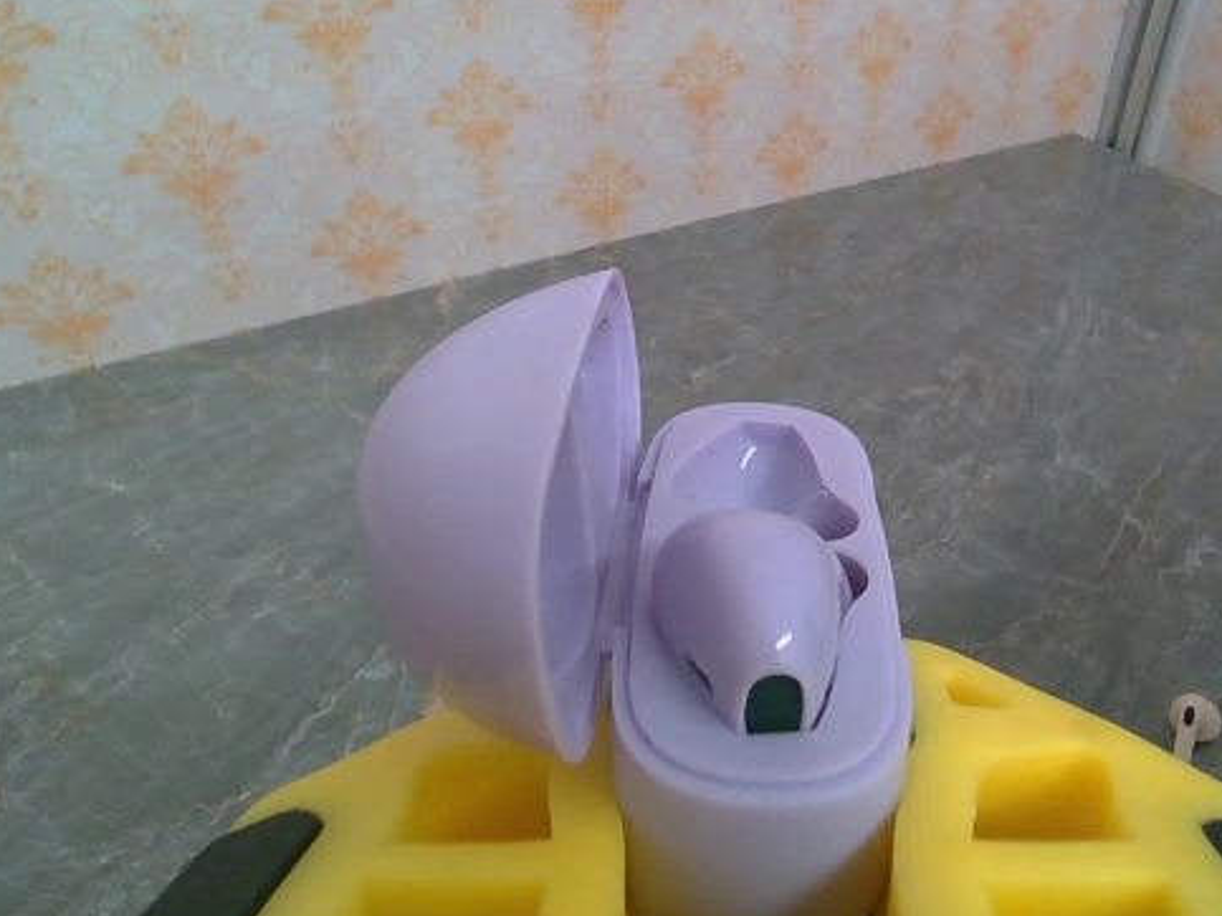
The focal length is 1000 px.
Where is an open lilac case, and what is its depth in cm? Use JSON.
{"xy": [492, 514], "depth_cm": 6.2}
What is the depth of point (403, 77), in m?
0.512
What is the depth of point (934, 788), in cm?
6.5
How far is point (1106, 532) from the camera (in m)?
0.429
